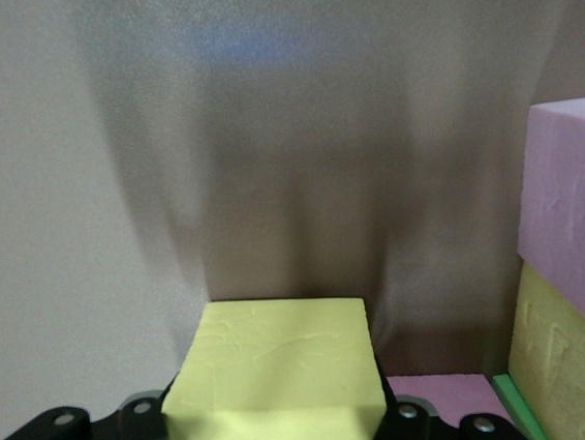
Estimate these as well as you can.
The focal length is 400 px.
depth reading for the yellow block at <276, 393>	11.4 cm
range to point <105, 394>	18.5 cm
deeper of point <284, 402> and point <95, 218>	Point <95, 218>
depth to point <331, 162>	14.4 cm
closest to lens, point <546, 176> or point <129, 376>	Point <546, 176>
depth to point <70, 171>	14.6 cm
